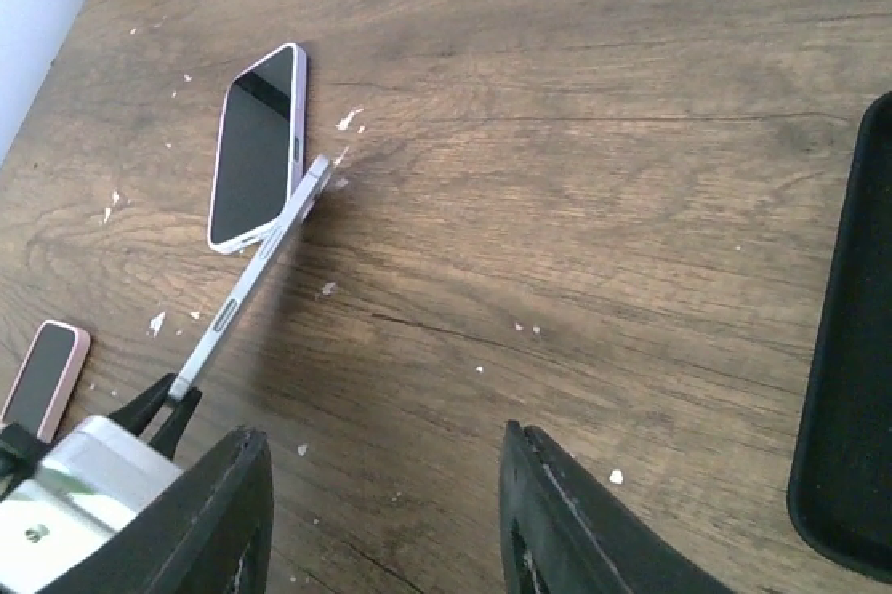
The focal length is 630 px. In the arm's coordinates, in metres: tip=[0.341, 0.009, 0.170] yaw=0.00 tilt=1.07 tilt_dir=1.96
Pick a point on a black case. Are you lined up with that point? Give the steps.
Black case: at (839, 482)
Spot straight below the gripper: (656, 531)
Error right in the picture ≈ 0.055 m
Error up in the picture ≈ 0.010 m
Picture right, in the arm's axes = (cos(yaw), sin(yaw)) = (cos(0.00), sin(0.00)) = (1.000, 0.000)
Picture up, in the arm's axes = (-sin(yaw), cos(yaw)) = (0.000, 1.000)
Move = error right × picture right + error up × picture up = 0.055 × (1.000, 0.000) + 0.010 × (0.000, 1.000) = (0.055, 0.010) m
Goal = tip + move = (0.341, 0.009) + (0.055, 0.010) = (0.396, 0.019) m
Distance to move = √(0.055² + 0.010²) = 0.056 m
Lined up (within 0.02 m)? 0.056 ≥ 0.02, so no
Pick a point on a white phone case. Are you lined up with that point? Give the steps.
White phone case: at (295, 146)
Spot straight below the gripper: (656, 531)
Error right in the picture ≈ -0.172 m
Error up in the picture ≈ 0.230 m
Picture right, in the arm's axes = (cos(yaw), sin(yaw)) = (cos(0.00), sin(0.00)) = (1.000, 0.000)
Picture up, in the arm's axes = (-sin(yaw), cos(yaw)) = (0.000, 1.000)
Move = error right × picture right + error up × picture up = -0.172 × (1.000, 0.000) + 0.230 × (0.000, 1.000) = (-0.172, 0.230) m
Goal = tip + move = (0.341, 0.009) + (-0.172, 0.230) = (0.169, 0.239) m
Distance to move = √((-0.172)² + 0.230²) = 0.287 m
Lined up (within 0.02 m)? 0.287 ≥ 0.02, so no
